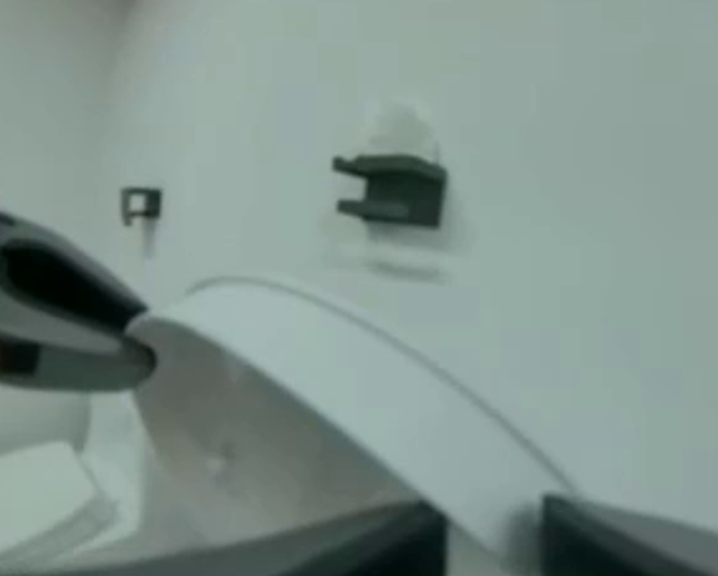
<question>Looking at this photo, is the surface at <437, 348> or the surface at <249, 67> farther from where the picture was taken?</question>
<answer>surface at <249, 67></answer>
<question>Tell me how far into the scene the surface at <638, 201> sits, measured from the camera. Give it in inches. Digits only.</question>
<answer>15.7</answer>
<question>I need to know which is nearer the camera, the surface at <483, 247> or the surface at <627, 115>.</question>
<answer>surface at <627, 115></answer>
<question>What's the as-the-crow-flies distance from the surface at <483, 247> to the surface at <465, 171>, in inches? Digits only.</question>
<answer>5.0</answer>
<question>how far away is the surface at <516, 52> from the surface at <437, 348>
Give it in inches. Digits only.</question>
<answer>19.6</answer>
<question>camera to the surface at <516, 52> distance pls
Give it in inches. Digits only.</question>
<answer>20.1</answer>
